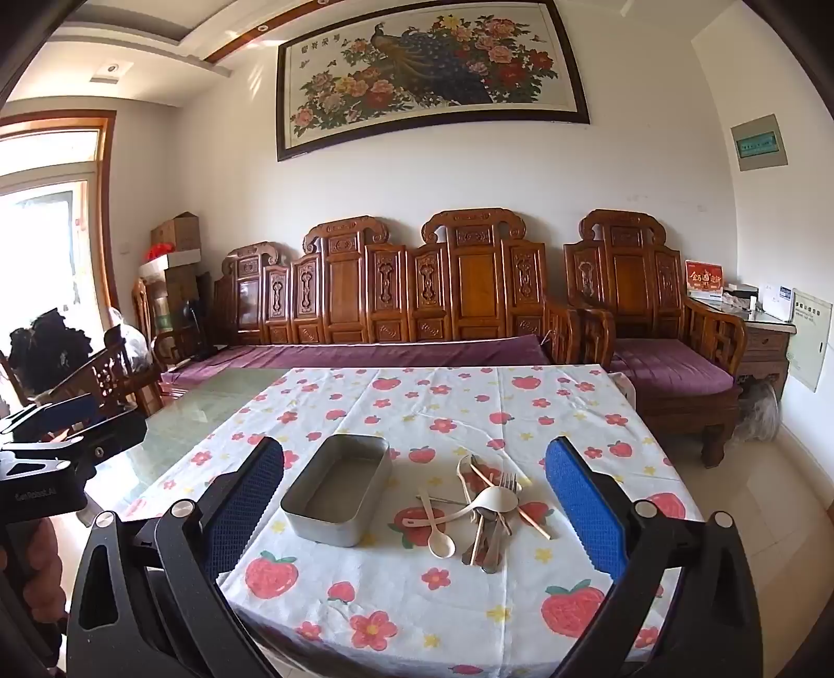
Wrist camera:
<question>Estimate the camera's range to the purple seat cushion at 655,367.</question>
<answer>Depth: 953 millimetres.</answer>
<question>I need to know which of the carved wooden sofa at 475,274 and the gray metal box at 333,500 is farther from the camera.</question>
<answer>Probably the carved wooden sofa.</answer>
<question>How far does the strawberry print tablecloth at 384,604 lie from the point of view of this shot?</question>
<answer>The depth is 291 millimetres.</answer>
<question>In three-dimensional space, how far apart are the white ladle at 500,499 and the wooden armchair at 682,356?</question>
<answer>Straight line: 1201 millimetres.</answer>
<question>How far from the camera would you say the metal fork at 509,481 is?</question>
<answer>Close to 477 millimetres.</answer>
